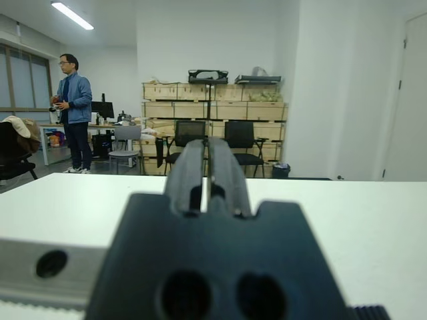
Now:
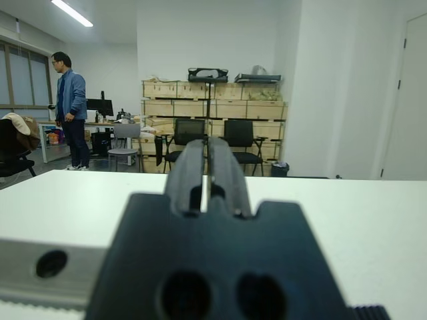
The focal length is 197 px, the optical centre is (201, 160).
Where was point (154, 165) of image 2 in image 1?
[155, 166]
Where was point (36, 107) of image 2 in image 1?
[37, 110]
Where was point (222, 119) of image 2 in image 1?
[223, 121]
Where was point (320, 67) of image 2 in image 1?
[320, 67]
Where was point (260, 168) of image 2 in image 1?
[261, 169]
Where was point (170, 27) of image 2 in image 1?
[170, 29]
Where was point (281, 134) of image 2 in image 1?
[282, 135]
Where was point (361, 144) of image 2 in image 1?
[362, 144]
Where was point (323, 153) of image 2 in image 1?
[324, 154]
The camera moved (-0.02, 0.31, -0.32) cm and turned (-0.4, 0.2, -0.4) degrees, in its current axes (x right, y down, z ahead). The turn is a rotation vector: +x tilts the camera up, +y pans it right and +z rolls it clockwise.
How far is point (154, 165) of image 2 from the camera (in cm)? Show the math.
Same point in image 1: (155, 166)
Lens distortion: small
With the camera's turn undone = (155, 166) rotated by (0.4, -0.2, 0.4) degrees = (154, 164)
Parallax in y = 164 − 165 = -1 px, too small to triangulate
Depth by eye ≈ 260.1 cm
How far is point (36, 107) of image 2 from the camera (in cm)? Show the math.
Same point in image 1: (37, 110)
Lens distortion: small
With the camera's turn undone = (37, 110) rotated by (0.4, -0.2, 0.4) degrees = (36, 107)
Parallax in x = 36 − 36 = 0 px, too small to triangulate
Depth by eye ≈ 413.2 cm
